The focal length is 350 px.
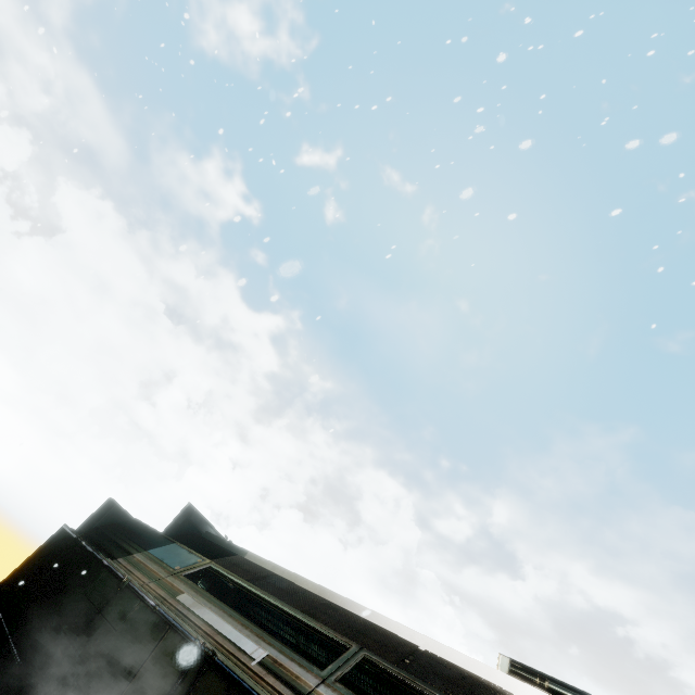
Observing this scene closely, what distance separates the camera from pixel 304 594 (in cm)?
708

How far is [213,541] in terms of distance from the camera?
988 centimetres

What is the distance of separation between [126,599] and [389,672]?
400cm

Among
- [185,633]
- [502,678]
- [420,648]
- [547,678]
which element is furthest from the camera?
[547,678]

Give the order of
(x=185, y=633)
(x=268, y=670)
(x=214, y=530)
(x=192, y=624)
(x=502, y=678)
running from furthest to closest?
(x=214, y=530), (x=502, y=678), (x=192, y=624), (x=185, y=633), (x=268, y=670)

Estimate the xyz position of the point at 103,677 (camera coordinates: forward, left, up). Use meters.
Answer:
(4.40, 3.09, -4.18)

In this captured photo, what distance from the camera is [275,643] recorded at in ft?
14.9

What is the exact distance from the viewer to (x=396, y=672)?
414 centimetres

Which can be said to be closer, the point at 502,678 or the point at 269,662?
the point at 269,662

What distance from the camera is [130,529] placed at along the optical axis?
26.9 ft

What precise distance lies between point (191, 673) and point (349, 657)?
1850mm

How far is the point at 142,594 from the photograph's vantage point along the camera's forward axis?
5.25 metres

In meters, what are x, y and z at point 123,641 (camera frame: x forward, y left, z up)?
(4.71, 3.04, -3.99)

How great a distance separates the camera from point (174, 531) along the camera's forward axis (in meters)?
9.67

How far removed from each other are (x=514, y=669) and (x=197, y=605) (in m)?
6.61

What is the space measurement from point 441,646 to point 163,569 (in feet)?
16.6

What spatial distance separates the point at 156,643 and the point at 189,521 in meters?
6.01

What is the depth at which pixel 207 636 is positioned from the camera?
461 centimetres

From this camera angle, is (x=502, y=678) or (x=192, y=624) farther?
(x=502, y=678)

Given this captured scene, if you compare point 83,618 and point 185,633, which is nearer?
point 185,633

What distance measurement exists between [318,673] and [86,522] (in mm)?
7015

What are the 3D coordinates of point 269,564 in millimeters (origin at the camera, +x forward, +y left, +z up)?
(8484, 1896, -5289)

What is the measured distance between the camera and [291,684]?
12.8 ft
